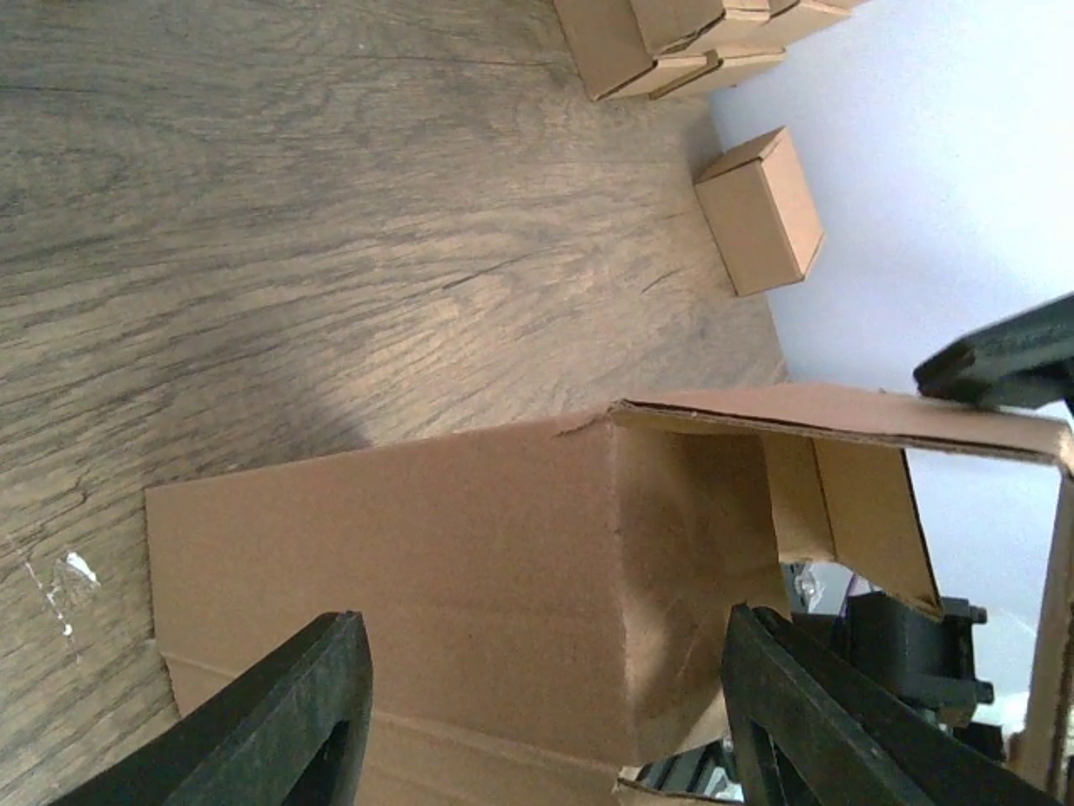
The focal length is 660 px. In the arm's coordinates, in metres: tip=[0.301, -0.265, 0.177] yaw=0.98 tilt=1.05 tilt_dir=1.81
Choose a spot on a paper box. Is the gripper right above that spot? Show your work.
Paper box: pixel (677, 26)
Spot straight below the gripper: (548, 648)
Gap right in the picture: about 0.230 m
Gap up in the picture: about 0.342 m
Picture right, in the arm's axes = (cos(yaw), sin(yaw)) = (cos(0.98), sin(0.98)) = (0.557, 0.830)
Picture up, in the arm's axes = (-sin(yaw), cos(yaw)) = (-0.830, 0.557)
Move = gap right * picture right + gap up * picture up = 0.230 * (0.557, 0.830) + 0.342 * (-0.830, 0.557) = (-0.156, 0.381) m
Goal = tip + move = (0.301, -0.265) + (-0.156, 0.381) = (0.145, 0.116) m
Distance to move = sqrt((-0.156)^2 + 0.381^2) = 0.412 m
Lined up (within 0.02 m)? 0.412 >= 0.02, so no
